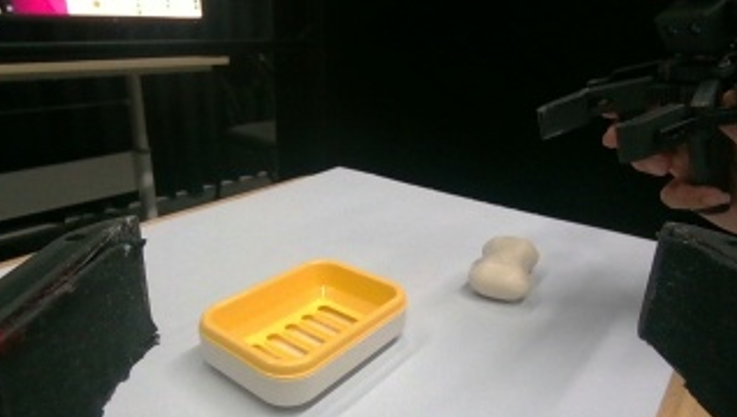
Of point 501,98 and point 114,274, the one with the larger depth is point 501,98.
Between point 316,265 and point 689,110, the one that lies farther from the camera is point 316,265.
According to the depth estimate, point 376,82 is 115.6cm from the camera.
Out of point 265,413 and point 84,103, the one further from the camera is point 84,103.
